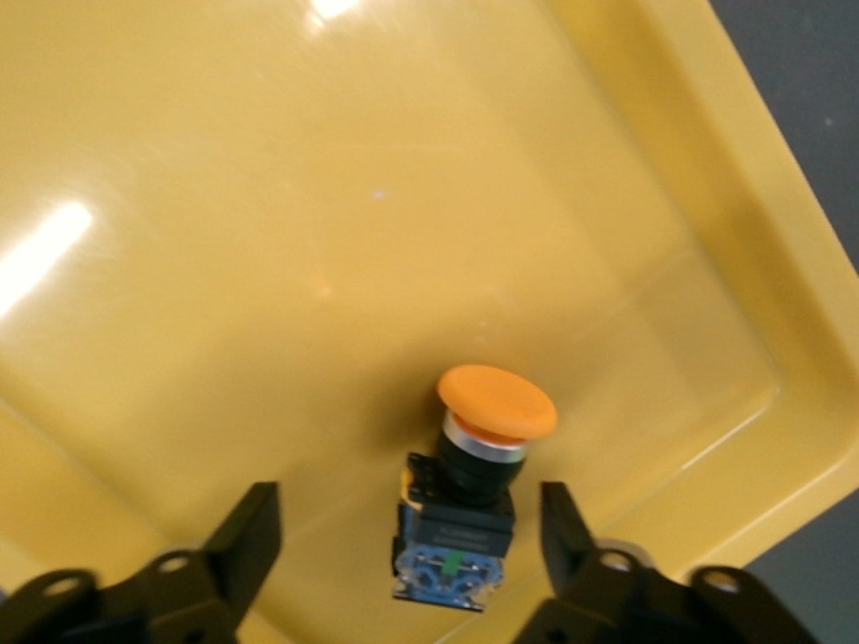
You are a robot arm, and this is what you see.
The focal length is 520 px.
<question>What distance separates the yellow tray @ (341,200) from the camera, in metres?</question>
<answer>0.165</answer>
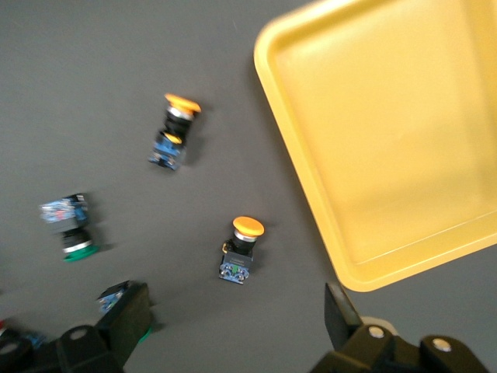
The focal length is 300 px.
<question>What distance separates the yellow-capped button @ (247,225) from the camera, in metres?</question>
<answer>0.365</answer>
